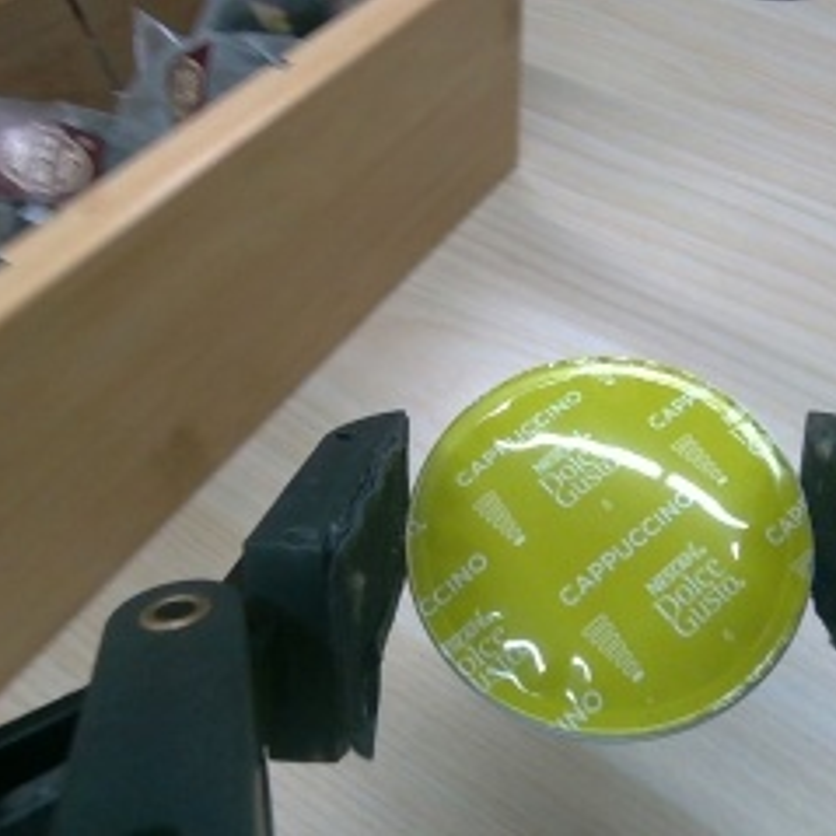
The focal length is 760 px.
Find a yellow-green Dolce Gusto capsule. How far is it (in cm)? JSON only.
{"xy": [610, 550], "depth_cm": 8.7}
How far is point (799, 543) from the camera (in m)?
0.088
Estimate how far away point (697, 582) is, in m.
0.085
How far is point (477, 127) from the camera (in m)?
0.222
